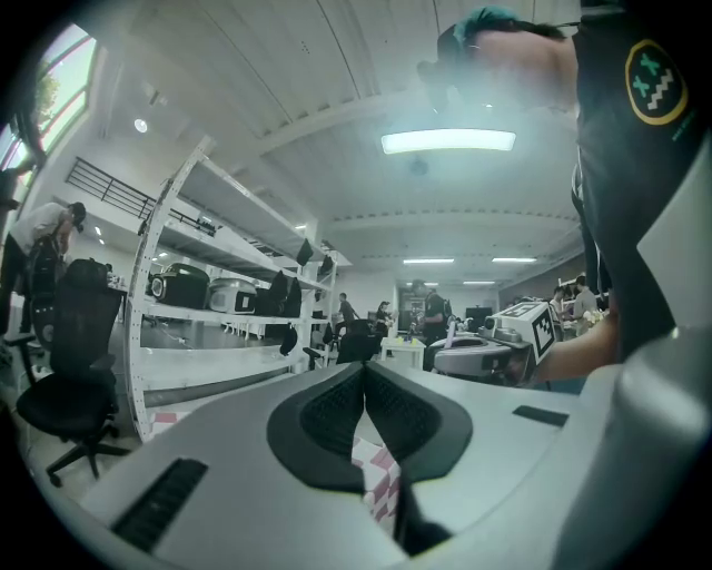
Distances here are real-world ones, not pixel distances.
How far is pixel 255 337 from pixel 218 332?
4.031 ft

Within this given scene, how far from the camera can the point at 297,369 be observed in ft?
7.540

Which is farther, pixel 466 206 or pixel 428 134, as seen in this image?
pixel 466 206

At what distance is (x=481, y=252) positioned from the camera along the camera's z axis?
385.1cm

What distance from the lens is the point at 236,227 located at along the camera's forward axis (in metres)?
1.483

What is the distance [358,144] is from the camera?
5.201ft

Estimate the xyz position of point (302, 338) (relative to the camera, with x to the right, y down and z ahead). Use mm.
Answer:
(-845, 839, 2408)

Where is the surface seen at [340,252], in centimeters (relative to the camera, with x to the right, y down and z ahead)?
(-45.7, -86.2, 449.9)

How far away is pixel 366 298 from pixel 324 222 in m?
3.210

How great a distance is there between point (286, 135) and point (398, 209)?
6.757 feet

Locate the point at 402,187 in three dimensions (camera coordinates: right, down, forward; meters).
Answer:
(0.648, -1.408, 2.217)

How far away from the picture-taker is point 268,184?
6.206ft

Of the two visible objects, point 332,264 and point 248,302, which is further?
point 332,264

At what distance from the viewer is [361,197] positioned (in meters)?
2.532

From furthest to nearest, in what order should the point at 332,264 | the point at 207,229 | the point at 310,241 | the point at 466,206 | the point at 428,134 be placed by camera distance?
the point at 207,229 → the point at 466,206 → the point at 332,264 → the point at 310,241 → the point at 428,134

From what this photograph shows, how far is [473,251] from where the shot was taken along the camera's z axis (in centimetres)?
386.0

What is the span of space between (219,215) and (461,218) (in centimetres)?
340.3

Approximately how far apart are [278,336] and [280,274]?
11.587ft

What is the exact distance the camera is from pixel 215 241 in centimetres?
80.7

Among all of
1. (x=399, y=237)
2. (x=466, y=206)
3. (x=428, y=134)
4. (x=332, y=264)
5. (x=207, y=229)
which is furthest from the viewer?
(x=207, y=229)

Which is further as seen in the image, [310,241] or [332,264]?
[332,264]

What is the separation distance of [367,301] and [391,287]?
36.03 inches

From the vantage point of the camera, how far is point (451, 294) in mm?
5763
